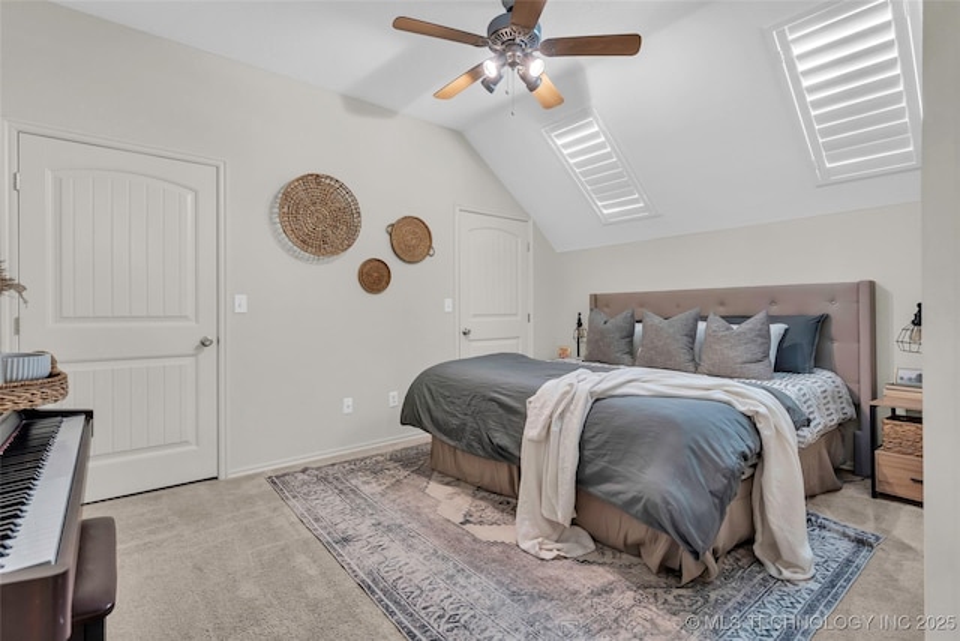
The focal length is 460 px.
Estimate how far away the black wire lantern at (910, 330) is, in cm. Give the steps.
Edge pixels: (917, 302), (915, 353)
Physical span ≈ 30.3 cm
Span in the image = √((917 − 915)² + (353 − 302)²) = 51 px
Distance from the camera = focal length × physical span ÷ span in the image = 460 × 30.3 ÷ 51 = 273.3 cm
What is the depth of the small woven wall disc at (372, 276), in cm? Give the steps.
Edge pixels: (374, 257), (374, 294)
Physical span ≈ 28.8 cm
Span in the image = 294 − 257 = 37 px
Distance from the camera = focal length × physical span ÷ span in the image = 460 × 28.8 ÷ 37 = 358.1 cm
